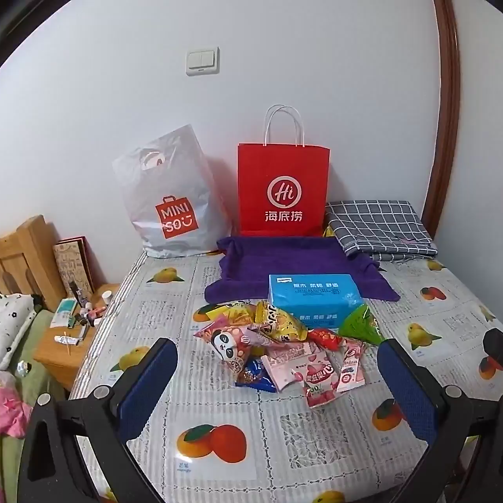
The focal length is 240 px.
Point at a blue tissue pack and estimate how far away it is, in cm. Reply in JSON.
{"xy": [320, 300], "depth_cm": 37.9}
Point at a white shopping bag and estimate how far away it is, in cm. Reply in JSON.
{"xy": [172, 202], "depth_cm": 50.7}
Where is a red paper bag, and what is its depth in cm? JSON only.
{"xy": [282, 180], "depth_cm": 55.7}
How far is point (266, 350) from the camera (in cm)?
32.4
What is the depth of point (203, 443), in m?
0.221
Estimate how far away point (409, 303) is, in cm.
46.3
